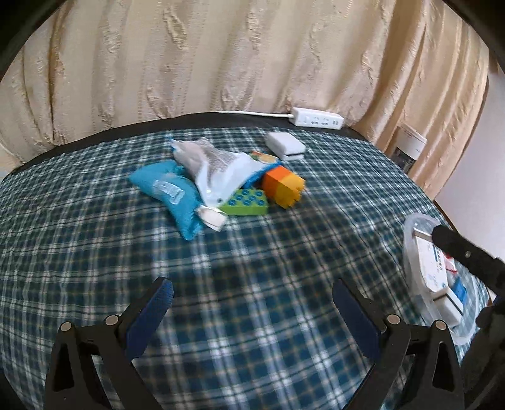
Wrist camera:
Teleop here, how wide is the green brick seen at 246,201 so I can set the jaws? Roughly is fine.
2 in
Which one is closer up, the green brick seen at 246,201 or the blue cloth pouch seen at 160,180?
the blue cloth pouch
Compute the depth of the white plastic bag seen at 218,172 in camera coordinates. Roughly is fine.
8 in
